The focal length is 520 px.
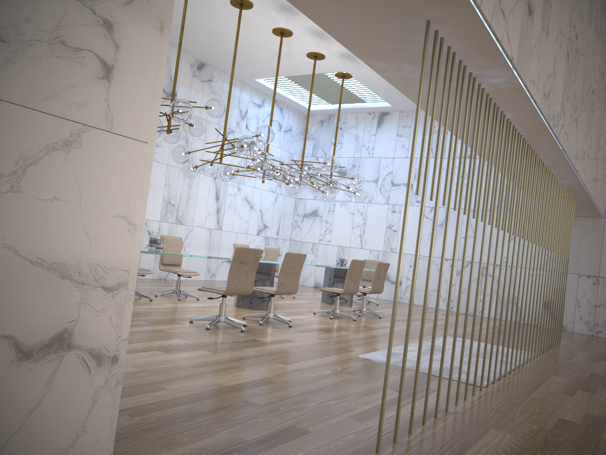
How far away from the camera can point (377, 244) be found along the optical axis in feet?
45.8

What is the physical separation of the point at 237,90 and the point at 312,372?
983 cm

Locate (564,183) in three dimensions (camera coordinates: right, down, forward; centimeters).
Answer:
(389, -65, 779)

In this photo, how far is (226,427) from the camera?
3.01 meters

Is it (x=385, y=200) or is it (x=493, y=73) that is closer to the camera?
(x=493, y=73)

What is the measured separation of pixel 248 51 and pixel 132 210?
34.7 feet

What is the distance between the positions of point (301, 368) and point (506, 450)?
6.40 feet

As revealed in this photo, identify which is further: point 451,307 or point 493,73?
point 451,307

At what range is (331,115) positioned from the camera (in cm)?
1519

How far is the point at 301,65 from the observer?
11408mm

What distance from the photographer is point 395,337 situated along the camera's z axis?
7.25m

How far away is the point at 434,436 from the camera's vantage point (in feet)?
10.8

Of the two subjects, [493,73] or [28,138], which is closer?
[28,138]

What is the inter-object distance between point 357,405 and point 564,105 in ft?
12.8

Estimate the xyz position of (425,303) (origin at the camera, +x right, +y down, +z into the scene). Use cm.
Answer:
(78, 48, 333)

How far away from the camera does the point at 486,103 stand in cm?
411

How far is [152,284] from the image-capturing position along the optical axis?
10315 mm

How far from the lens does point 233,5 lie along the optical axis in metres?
7.90

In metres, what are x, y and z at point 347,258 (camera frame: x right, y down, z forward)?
(1.21, 0.84, 14.43)

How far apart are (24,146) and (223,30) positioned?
389 inches

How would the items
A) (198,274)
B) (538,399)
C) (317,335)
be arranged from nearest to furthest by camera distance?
1. (538,399)
2. (317,335)
3. (198,274)

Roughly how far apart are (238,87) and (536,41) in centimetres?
983

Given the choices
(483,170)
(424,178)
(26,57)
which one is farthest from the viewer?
(483,170)
